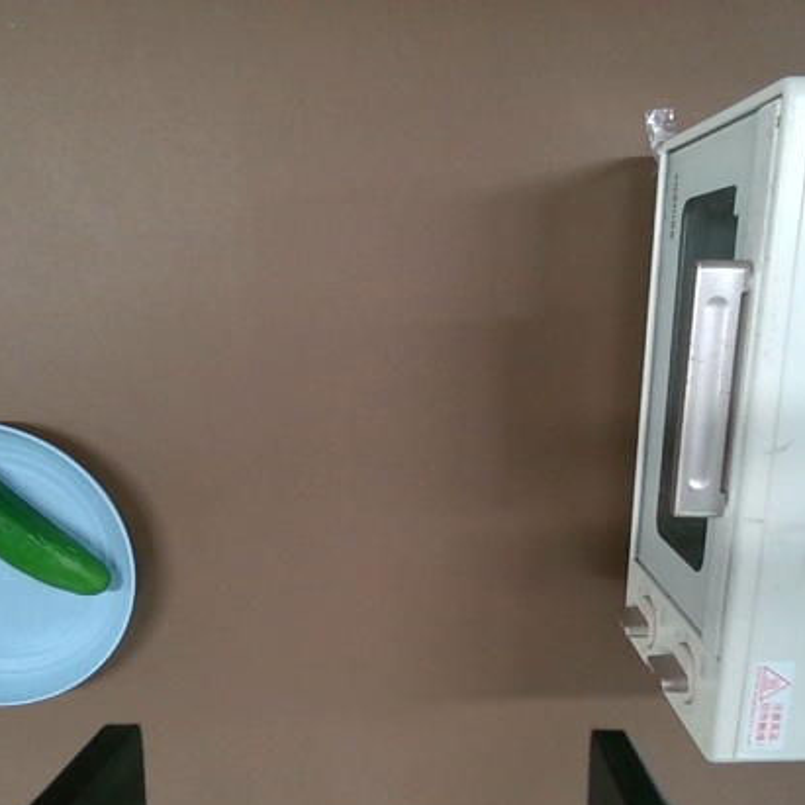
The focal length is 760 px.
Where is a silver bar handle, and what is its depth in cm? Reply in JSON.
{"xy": [721, 284], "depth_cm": 37.5}
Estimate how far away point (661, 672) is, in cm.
46.2
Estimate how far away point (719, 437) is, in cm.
39.3
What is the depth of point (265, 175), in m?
0.530
